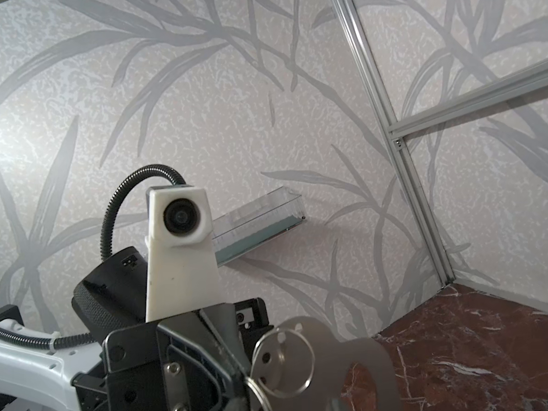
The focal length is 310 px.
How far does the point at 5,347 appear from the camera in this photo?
12.84 inches

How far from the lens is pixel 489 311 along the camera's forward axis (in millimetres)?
616

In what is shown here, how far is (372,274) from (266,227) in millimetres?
343

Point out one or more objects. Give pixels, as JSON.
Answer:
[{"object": "keyring", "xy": [368, 362]}, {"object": "big ring", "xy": [284, 362]}]

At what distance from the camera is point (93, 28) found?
2.242 ft

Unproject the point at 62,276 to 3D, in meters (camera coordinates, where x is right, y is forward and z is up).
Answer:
(-0.449, 0.668, -0.144)

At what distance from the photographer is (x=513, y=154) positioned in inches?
21.34

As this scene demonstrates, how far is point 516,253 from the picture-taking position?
0.612 meters

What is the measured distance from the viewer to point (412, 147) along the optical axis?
0.774 metres

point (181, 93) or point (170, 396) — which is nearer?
point (170, 396)

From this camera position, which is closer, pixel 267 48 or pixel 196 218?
pixel 196 218

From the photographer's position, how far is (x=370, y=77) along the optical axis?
783mm

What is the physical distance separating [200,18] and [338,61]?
1.076ft

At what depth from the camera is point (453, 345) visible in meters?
0.576

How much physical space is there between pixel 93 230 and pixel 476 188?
0.812 meters

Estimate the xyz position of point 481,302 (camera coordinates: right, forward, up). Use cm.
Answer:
(45.1, 65.3, -19.9)

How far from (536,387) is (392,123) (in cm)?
57.4

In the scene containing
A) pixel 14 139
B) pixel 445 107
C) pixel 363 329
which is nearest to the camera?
pixel 445 107
